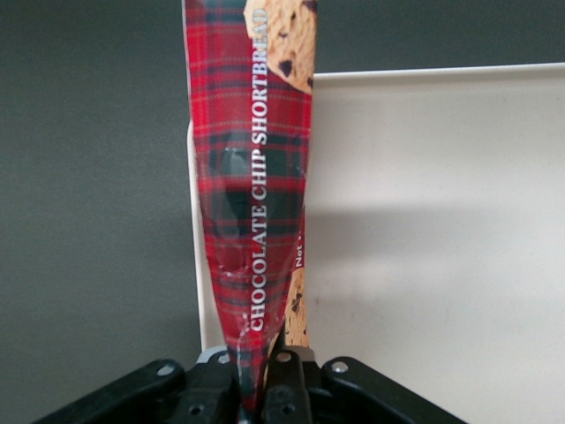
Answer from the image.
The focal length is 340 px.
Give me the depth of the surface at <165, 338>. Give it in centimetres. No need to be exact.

21 centimetres.

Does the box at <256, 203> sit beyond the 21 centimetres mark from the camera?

No.

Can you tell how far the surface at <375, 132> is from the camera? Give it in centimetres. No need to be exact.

20 centimetres.

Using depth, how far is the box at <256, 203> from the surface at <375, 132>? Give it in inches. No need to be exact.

6 inches.

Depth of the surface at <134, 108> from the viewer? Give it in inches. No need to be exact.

8 inches.

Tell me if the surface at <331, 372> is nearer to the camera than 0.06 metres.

No.

